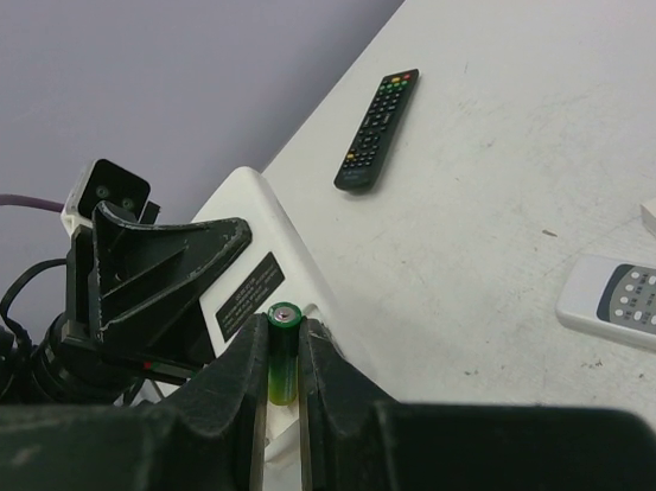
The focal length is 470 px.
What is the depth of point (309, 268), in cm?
18.5
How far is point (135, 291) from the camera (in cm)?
23.1
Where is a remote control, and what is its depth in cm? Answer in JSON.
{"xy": [360, 171], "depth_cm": 50.9}
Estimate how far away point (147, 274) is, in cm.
22.9
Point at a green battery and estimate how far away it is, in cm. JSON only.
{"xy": [284, 314], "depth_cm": 13.7}
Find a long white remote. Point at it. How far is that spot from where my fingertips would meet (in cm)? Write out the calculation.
Where the fingertips would meet: pixel (283, 330), depth ≈ 14.9 cm
Long white remote: pixel (612, 299), depth ≈ 30.5 cm
Forward = object depth - fingertip depth = 30.5 - 14.9 = 15.6 cm
Right of the fingertips ≈ 21.4 cm
Down from the fingertips ≈ 0.0 cm
Straight-line distance = √(forward² + right² + down²) = √(15.6² + 21.4² + 0.0²) = 26.5 cm
